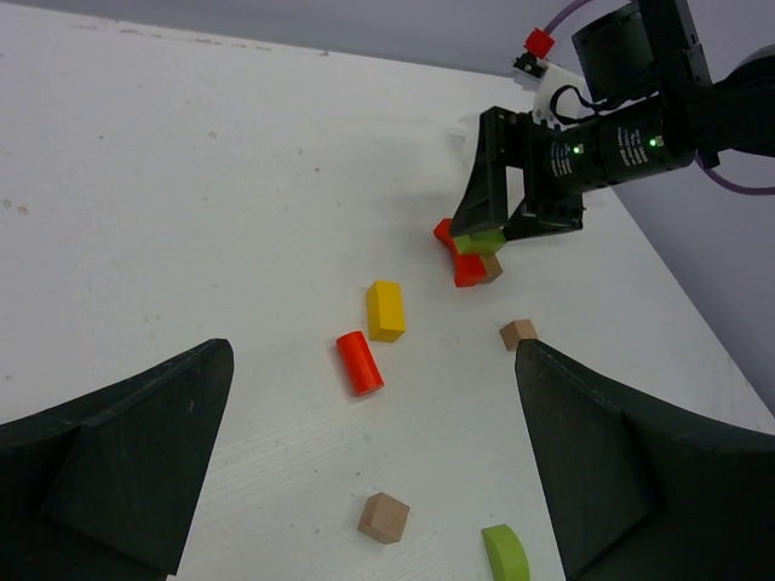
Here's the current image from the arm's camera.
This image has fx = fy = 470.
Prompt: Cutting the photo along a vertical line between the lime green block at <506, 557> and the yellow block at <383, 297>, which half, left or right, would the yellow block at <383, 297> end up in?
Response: Left

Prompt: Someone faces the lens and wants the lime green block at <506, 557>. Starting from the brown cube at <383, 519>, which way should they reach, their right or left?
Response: Left

